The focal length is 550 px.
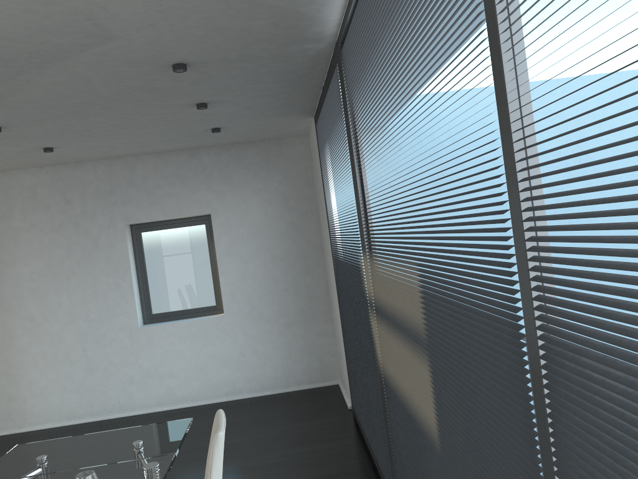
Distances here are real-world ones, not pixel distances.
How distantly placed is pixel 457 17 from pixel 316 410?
441 centimetres

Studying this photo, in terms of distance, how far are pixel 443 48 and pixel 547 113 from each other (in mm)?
605

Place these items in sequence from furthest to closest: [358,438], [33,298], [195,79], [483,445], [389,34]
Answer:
1. [33,298]
2. [358,438]
3. [195,79]
4. [389,34]
5. [483,445]

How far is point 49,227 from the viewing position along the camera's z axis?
18.9 ft

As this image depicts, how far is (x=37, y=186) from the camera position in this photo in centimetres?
575

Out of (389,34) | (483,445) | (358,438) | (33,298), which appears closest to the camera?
(483,445)

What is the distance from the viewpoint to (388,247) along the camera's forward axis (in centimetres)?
253

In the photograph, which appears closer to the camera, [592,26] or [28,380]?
[592,26]

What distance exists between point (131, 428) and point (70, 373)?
3.24 meters

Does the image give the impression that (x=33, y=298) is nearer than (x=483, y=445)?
No

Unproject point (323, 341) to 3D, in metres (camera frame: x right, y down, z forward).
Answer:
(0.04, 1.10, 5.97)

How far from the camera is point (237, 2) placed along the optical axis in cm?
243

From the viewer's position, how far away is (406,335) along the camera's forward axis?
7.43 ft

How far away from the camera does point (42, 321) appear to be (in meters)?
5.76

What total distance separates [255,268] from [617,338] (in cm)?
524

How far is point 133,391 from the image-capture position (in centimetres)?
583

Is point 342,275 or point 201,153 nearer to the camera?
point 342,275

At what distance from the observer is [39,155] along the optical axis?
516 centimetres

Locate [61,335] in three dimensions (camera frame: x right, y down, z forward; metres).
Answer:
(-2.68, 1.00, 5.77)

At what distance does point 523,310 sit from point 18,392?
601cm

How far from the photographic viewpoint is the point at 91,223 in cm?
579

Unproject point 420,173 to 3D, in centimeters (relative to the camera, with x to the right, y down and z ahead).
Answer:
(34, -22, 183)

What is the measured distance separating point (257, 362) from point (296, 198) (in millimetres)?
1800
